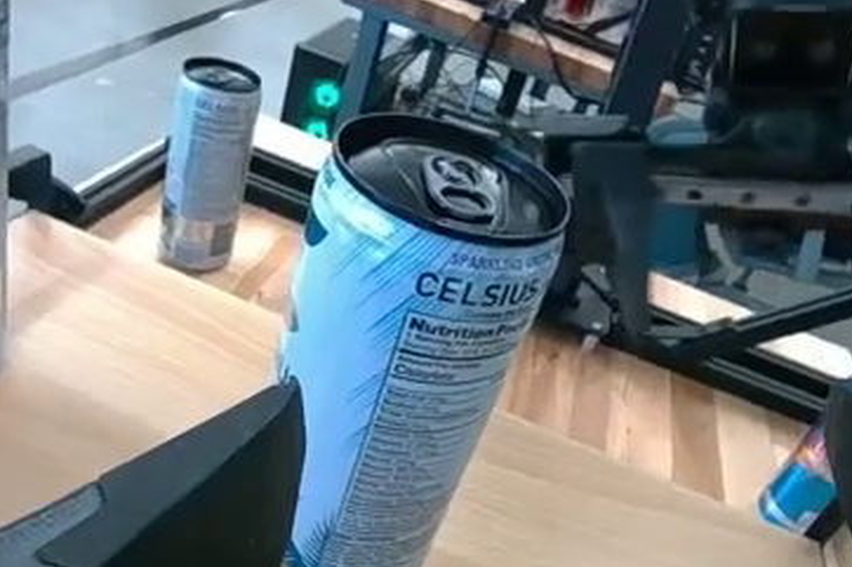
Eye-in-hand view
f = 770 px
Is the Arctic can at (436,212) positioned less than 10 centimetres from the arm's fingertips? True or false?
Answer:
true
